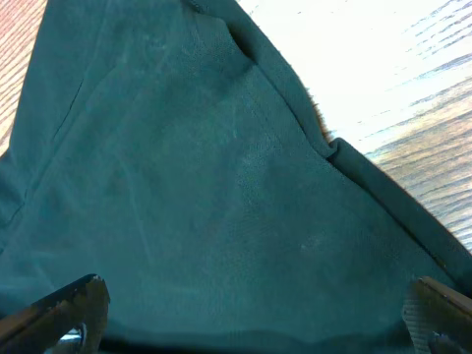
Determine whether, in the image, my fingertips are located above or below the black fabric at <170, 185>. below
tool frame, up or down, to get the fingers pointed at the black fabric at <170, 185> down
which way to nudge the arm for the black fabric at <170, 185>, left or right left
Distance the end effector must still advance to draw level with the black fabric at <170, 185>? 134 mm
